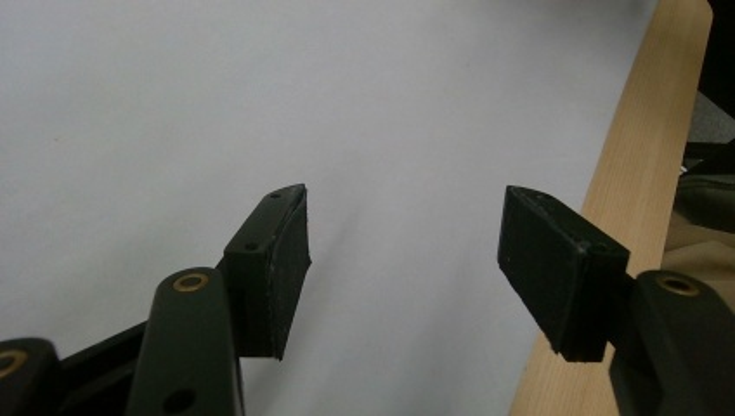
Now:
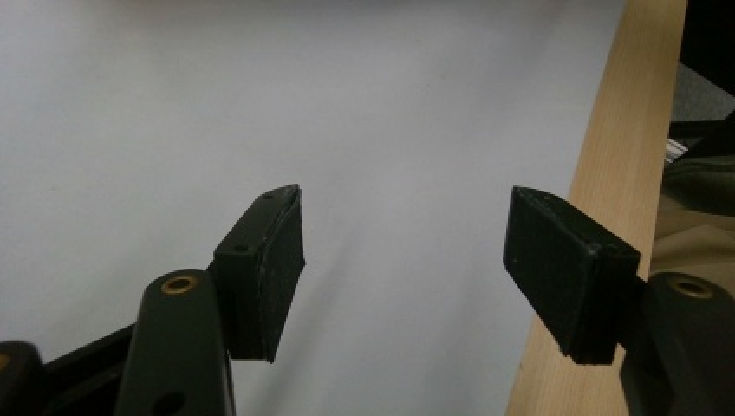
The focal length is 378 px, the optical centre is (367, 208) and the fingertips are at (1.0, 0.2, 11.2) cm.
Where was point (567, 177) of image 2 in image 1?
[584, 181]
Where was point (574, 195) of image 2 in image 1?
[589, 199]
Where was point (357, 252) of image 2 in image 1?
[359, 247]
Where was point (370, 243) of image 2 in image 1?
[373, 238]
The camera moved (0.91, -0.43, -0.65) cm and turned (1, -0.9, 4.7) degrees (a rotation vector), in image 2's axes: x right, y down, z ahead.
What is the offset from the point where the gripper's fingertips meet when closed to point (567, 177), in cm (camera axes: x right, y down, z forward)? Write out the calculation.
In image 1: (584, 181)
Lens distortion: small
With the camera's turn undone = (584, 181) rotated by (-1, 0.9, -4.7) degrees = (589, 169)
Parallax in x = 589 − 567 = 22 px
Pixels from centre = 589 − 367 = 222 px
Depth = (focal length × move right − pixels from centre × move ahead) ÷ parallax = (378 × 0.91 − 222 × (-0.65)) ÷ 22 = (343.98 − (-144.3)) ÷ 22 = 488.28 ÷ 22 = 22.2 cm
Right of the camera = (x − centre x) × depth ÷ focal length = (567 − 367) × 22.2 ÷ 378 = 11.7 cm
Down from the camera = (y − centre y) × depth ÷ focal length = (177 − 208) × 22.2 ÷ 378 = -1.8 cm
From the fingertips = (right, down, depth) − fingertips = (11.7, -1.8, 22.2) − (1.0, 0.2, 11.2) = (10.7, -2.0, 11.0) cm
Would the fingertips close on that exact spot? no
